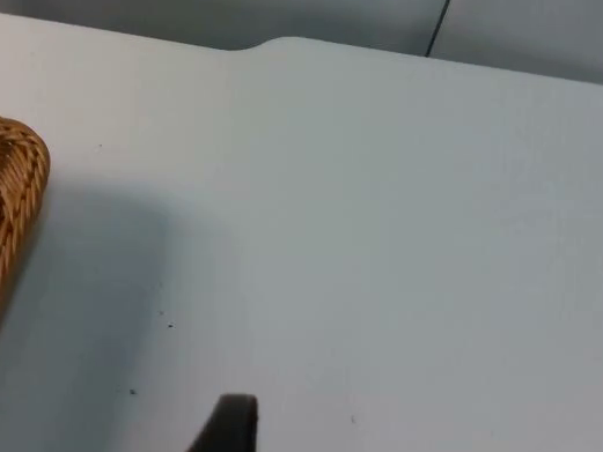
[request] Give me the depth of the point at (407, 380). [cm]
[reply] 43.6 centimetres.
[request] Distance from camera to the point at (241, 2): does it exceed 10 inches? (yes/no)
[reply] Yes.
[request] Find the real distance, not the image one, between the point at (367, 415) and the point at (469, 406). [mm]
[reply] 64 millimetres.
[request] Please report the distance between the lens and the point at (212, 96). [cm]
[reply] 54.0 centimetres.
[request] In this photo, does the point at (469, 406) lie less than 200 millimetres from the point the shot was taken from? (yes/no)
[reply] No.
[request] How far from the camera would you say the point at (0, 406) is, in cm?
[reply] 39.9 centimetres.
